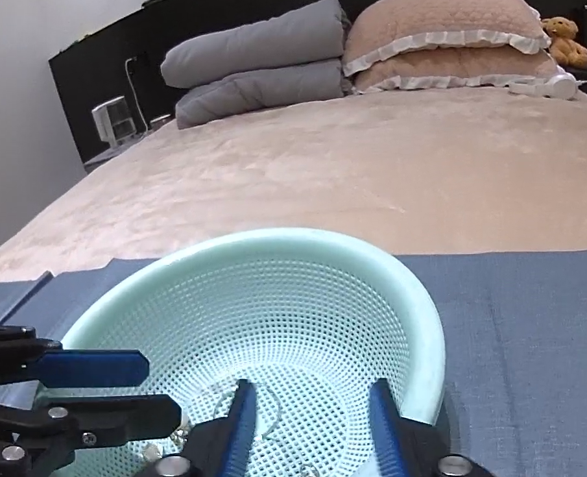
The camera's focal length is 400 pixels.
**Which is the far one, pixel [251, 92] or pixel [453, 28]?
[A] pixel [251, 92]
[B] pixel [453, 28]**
A

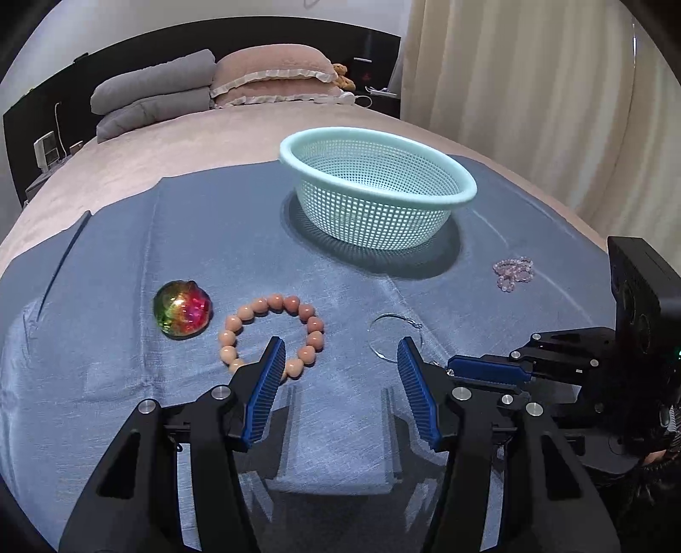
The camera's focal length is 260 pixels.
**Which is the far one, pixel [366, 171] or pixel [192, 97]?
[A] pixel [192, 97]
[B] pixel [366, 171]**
A

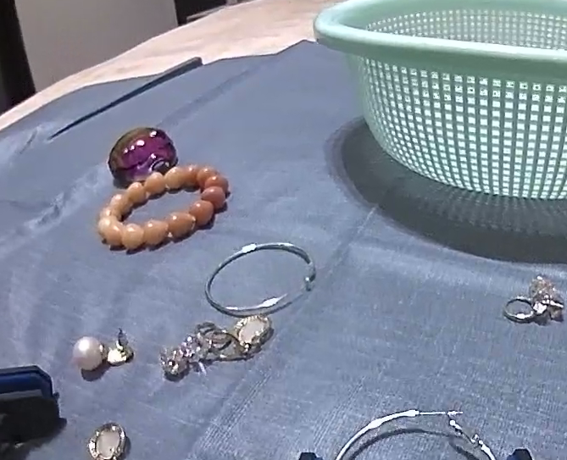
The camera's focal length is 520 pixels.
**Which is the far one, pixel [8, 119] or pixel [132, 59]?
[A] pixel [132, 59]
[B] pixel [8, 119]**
A

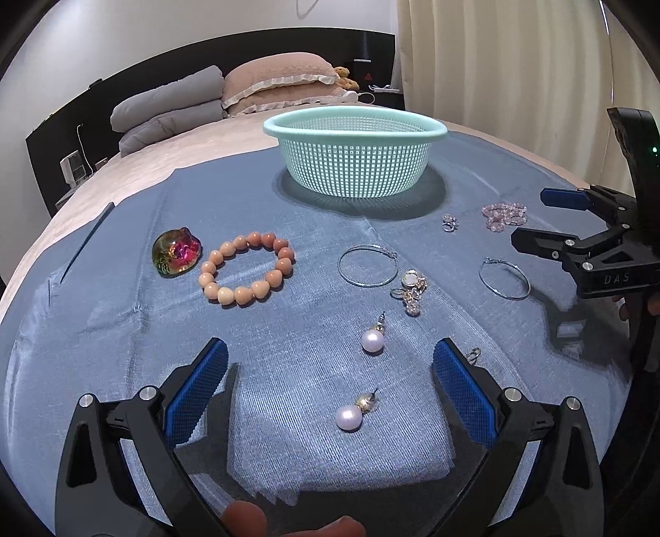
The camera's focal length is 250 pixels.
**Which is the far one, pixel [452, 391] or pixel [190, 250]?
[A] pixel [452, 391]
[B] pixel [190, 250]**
B

